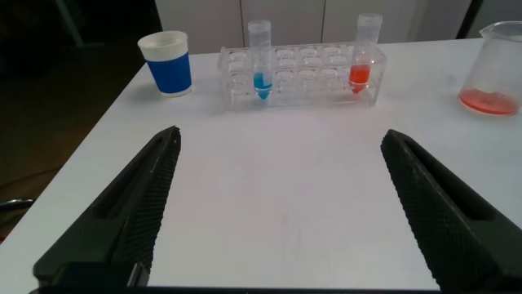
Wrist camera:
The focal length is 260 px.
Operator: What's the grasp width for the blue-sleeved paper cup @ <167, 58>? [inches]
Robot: ~2.5 inches
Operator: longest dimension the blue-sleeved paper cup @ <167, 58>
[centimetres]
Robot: ~10.6 centimetres
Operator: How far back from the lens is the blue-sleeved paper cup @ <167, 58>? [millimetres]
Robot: ~411 millimetres
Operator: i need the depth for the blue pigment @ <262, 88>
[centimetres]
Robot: ~39.7 centimetres
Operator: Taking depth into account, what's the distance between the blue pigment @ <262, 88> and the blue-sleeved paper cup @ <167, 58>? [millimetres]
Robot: ~157 millimetres
